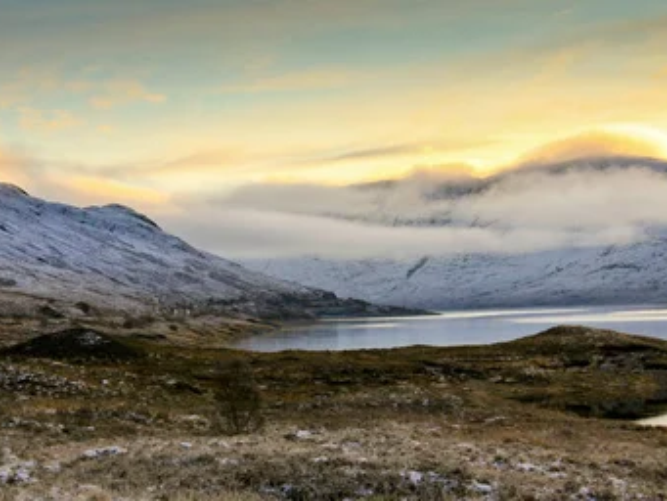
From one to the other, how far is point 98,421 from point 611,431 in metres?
23.6

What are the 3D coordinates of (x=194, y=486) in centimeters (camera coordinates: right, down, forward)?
(-393, 668, 2495)

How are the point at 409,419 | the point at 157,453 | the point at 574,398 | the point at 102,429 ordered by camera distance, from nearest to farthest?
1. the point at 157,453
2. the point at 102,429
3. the point at 409,419
4. the point at 574,398

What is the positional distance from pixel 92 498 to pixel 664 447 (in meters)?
24.8

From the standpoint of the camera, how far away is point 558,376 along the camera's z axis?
74902mm

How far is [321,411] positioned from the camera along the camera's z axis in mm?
48986

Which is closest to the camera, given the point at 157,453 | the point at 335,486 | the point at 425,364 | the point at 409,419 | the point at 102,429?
the point at 335,486

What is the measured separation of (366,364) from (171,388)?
22373 millimetres

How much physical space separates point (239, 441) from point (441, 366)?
4360 cm

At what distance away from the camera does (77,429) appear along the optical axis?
123 ft

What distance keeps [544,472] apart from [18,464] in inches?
640

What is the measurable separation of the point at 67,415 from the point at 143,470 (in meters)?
14.5

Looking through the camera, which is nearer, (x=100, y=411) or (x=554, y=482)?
(x=554, y=482)

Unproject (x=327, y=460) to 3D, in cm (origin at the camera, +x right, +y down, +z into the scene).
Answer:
(-20, 664, 2814)

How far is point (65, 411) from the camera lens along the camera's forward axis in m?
40.7

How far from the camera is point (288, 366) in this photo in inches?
2734

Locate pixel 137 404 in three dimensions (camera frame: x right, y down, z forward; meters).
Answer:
(-10.05, 7.91, 45.07)

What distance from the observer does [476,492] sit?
80.8ft

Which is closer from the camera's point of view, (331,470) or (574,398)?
(331,470)

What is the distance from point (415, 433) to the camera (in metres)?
39.8

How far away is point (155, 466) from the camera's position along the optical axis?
1092 inches

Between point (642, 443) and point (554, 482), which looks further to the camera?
point (642, 443)

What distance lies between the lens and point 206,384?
57.0 meters
